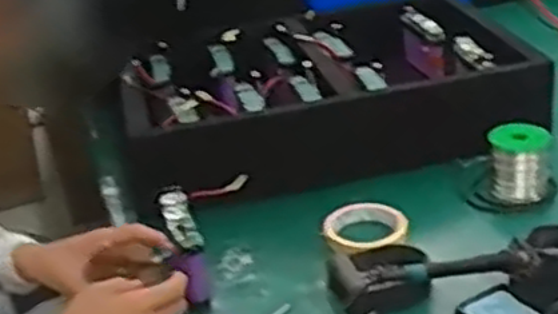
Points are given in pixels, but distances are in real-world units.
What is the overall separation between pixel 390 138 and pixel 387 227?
175 mm

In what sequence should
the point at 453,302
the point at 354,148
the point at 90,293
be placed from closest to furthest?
the point at 90,293 < the point at 453,302 < the point at 354,148

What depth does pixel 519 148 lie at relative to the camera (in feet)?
3.333

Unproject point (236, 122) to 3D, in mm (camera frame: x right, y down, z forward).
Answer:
(-50, -42, 1055)

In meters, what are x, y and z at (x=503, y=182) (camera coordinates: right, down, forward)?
(0.267, 0.030, 1.029)

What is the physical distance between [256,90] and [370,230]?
30.4 centimetres

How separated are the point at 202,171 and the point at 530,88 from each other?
0.439 m

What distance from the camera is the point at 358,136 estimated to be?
3.683 feet

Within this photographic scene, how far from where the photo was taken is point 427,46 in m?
1.278

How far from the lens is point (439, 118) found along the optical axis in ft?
3.721

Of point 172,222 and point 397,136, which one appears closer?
point 172,222

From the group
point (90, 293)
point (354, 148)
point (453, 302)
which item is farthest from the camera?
point (354, 148)

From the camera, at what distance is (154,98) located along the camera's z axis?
111.6cm

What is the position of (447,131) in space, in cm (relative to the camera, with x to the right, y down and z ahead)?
(22.3, -3.4, 114.8)

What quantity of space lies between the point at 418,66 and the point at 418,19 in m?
0.071

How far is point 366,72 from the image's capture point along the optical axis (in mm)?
1157

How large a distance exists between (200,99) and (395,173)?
0.279m

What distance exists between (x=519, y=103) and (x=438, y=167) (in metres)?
0.139

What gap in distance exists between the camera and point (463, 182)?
42.76 inches

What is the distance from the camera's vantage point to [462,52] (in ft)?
3.929

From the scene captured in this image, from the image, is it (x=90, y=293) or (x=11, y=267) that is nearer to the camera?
(x=90, y=293)

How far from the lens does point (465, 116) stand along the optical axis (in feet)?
3.735

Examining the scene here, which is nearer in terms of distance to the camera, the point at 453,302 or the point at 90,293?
the point at 90,293
